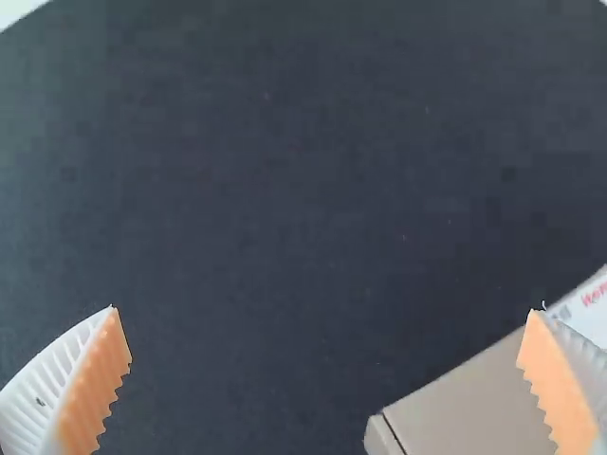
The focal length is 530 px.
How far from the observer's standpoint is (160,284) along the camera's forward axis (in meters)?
0.391

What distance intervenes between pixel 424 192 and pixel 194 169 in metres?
0.198

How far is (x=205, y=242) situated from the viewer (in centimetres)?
40.8

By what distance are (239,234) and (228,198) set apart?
37 mm

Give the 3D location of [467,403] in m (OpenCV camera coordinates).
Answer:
(0.072, 0.085, 0.248)

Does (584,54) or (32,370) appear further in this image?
(584,54)

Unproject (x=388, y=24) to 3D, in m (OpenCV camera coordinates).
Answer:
(0.068, -0.237, 0.537)

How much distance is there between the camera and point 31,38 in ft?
1.901

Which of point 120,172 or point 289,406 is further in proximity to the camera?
point 120,172

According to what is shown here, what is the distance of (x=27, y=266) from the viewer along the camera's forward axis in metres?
0.399

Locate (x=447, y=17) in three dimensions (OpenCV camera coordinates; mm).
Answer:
(139, -255, 545)

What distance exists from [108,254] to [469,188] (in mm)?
309

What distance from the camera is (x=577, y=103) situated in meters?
0.481

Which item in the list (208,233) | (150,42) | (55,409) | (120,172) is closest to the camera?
(55,409)

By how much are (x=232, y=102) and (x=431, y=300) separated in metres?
0.262

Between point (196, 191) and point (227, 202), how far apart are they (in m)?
0.030

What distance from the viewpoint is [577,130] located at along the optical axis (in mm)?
462

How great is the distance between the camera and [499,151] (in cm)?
44.8

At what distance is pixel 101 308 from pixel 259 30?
1.120 ft

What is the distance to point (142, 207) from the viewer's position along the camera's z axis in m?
0.426

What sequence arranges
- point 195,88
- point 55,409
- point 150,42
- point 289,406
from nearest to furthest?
point 55,409 → point 289,406 → point 195,88 → point 150,42

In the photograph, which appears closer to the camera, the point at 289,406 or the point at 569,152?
the point at 289,406

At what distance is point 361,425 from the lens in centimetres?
33.6
